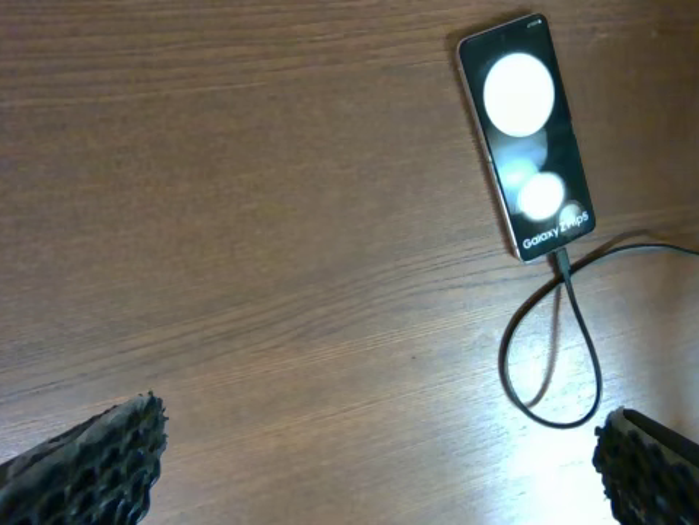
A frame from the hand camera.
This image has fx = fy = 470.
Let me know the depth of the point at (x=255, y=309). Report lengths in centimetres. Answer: 32.1 cm
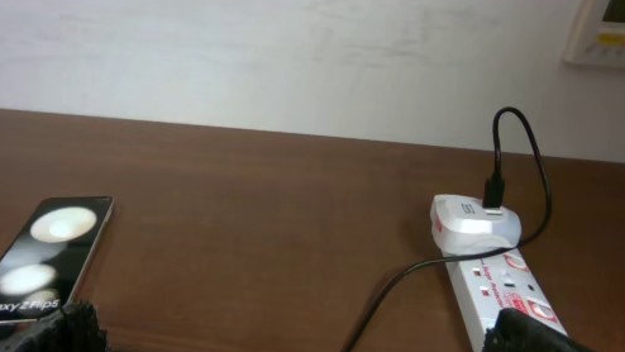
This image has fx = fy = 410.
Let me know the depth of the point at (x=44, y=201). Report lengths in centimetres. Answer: 41.1 cm
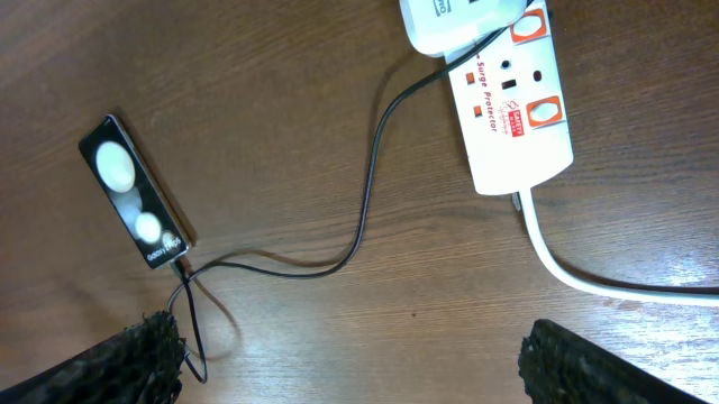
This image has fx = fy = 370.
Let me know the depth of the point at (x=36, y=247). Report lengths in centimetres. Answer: 49.5 cm
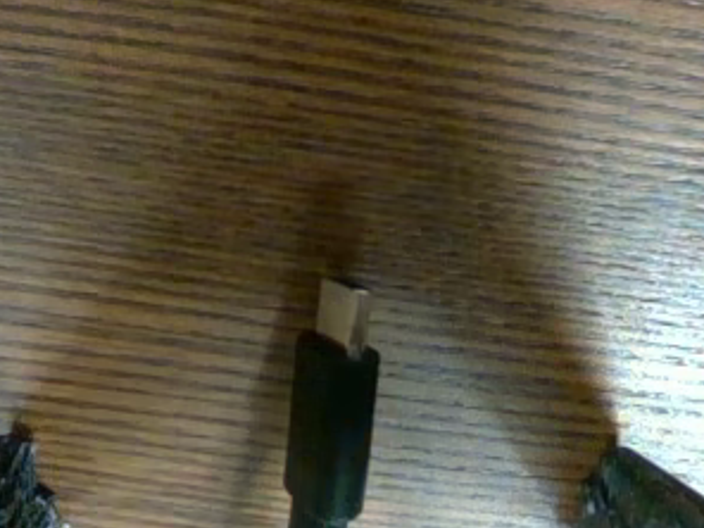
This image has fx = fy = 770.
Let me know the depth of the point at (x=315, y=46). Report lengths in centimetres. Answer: 7.7 cm
